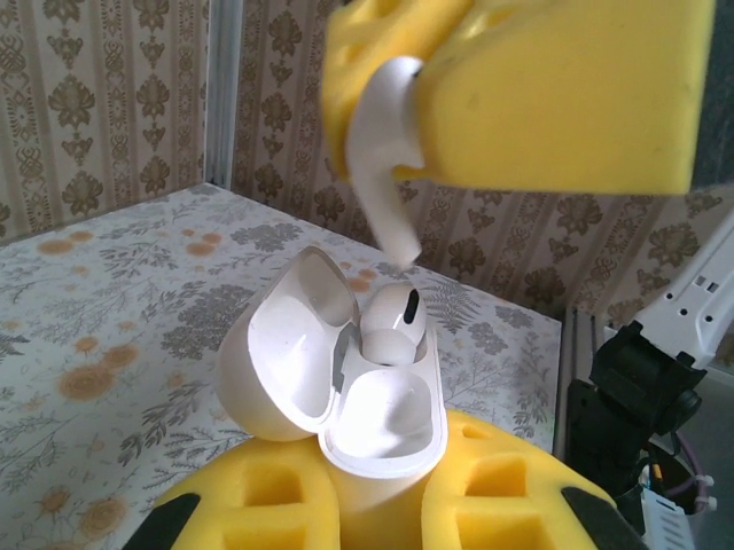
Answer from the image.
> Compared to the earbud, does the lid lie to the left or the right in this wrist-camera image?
Left.
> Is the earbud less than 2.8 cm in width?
Yes.
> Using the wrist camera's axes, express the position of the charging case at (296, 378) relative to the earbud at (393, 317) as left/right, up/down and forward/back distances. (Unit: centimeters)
Left 1.7 cm; down 0.8 cm; back 2.4 cm.
